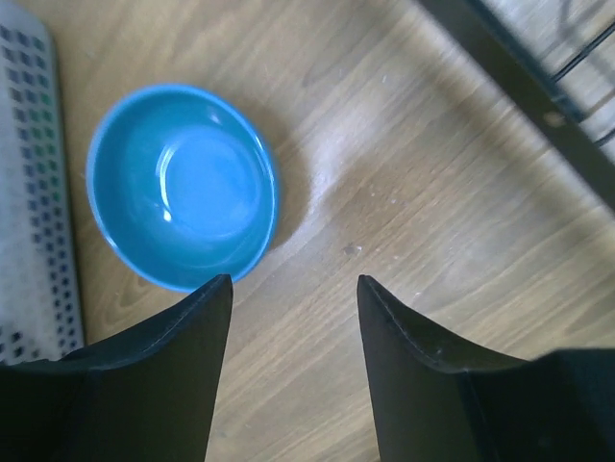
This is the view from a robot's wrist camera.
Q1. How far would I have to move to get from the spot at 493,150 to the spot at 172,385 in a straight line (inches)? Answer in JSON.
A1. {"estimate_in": 7.8}

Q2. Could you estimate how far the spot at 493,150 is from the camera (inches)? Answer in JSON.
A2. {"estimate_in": 8.1}

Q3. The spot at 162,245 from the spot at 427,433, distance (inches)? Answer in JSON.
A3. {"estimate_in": 8.5}

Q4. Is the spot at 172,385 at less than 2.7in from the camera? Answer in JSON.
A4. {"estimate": false}

